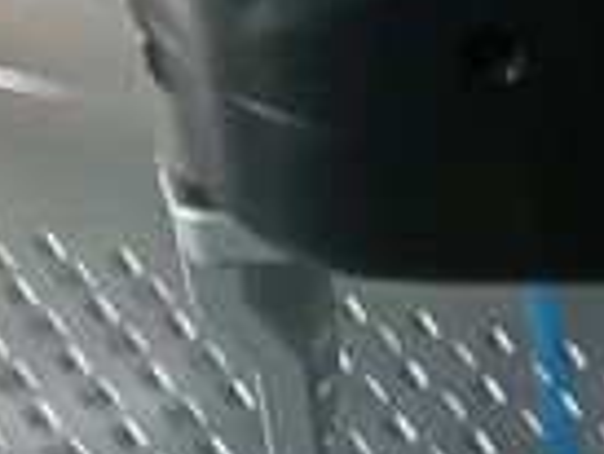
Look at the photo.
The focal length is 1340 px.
Please estimate how far pixel (121, 15) lies from pixel (108, 438). Give it in cm. Roughly is fine.
about 19 cm
is pixel (174, 412) behind pixel (121, 15) depth-wise
no
Camera distance of pixel (398, 447), in cm? Roughly is fine.
about 31 cm
